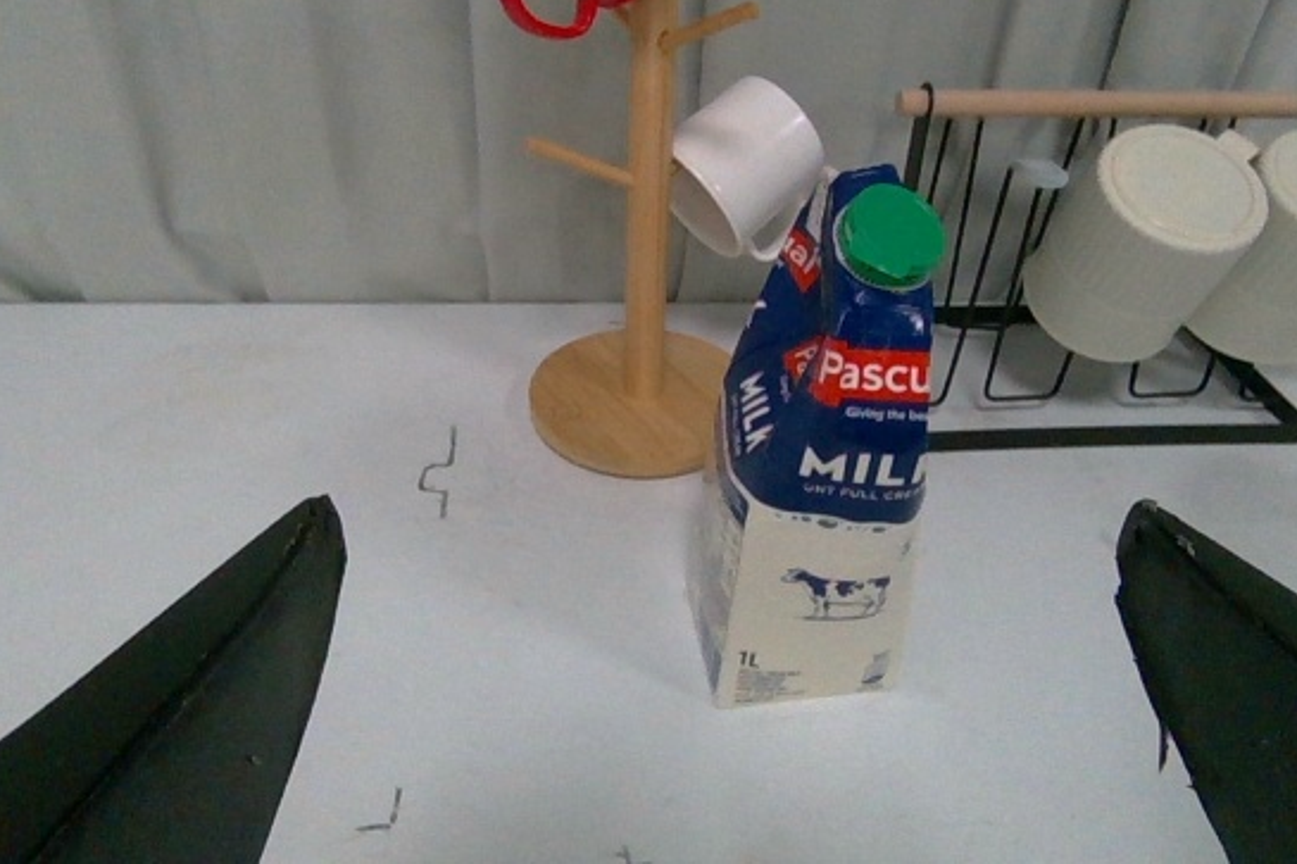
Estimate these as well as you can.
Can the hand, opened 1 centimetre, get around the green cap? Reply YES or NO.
NO.

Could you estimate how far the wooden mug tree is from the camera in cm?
~52.0 centimetres.

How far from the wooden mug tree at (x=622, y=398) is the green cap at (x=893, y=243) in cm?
~26.6 centimetres.

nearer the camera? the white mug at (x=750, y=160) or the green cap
The green cap.

